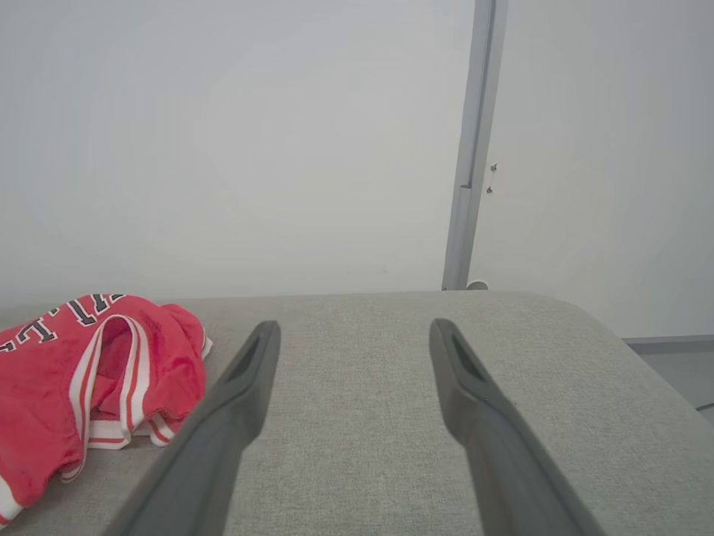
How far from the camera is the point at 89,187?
55.3cm

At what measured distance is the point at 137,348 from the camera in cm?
27.3

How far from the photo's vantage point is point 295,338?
38.7 cm

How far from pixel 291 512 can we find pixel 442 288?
21.37 inches

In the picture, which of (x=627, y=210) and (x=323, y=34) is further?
(x=627, y=210)

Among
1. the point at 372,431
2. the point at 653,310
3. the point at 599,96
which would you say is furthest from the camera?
the point at 653,310

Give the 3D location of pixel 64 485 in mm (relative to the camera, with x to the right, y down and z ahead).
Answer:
(-200, 149, 240)

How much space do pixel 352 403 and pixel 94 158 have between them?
1.745 ft

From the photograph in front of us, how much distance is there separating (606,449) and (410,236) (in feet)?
1.439

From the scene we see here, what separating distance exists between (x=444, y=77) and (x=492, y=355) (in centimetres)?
42.0

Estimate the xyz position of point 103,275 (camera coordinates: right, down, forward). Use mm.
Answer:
(-432, 12, 612)

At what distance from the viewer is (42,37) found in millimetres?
468

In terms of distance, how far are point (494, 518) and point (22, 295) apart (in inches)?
31.85

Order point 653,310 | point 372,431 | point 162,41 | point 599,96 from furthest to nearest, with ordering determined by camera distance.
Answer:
point 653,310, point 599,96, point 162,41, point 372,431

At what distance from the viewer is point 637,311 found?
830 mm

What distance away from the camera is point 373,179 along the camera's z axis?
60.8 cm

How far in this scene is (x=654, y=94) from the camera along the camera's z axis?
629mm

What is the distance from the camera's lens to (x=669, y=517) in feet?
0.757

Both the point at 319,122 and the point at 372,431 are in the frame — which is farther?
the point at 319,122

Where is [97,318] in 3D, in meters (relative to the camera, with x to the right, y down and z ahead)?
(-0.228, 0.045, 0.314)

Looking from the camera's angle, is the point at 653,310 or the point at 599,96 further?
the point at 653,310

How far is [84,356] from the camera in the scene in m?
0.280

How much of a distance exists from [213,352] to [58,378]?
0.129 meters
